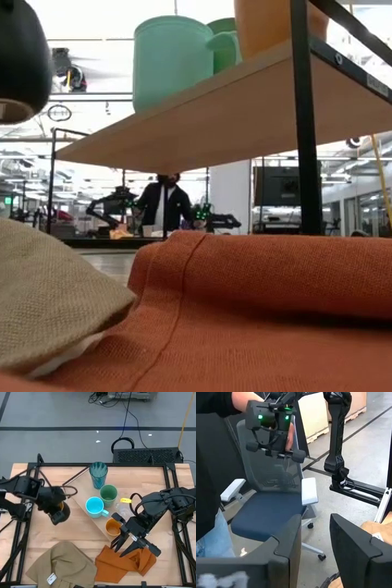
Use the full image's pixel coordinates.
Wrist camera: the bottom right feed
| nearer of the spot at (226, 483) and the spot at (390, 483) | the spot at (390, 483) |
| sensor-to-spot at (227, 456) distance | 2.2 m |
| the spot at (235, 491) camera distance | 1.4 m |
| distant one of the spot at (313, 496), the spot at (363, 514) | the spot at (363, 514) |
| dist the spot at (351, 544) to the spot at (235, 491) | 1.4 m |
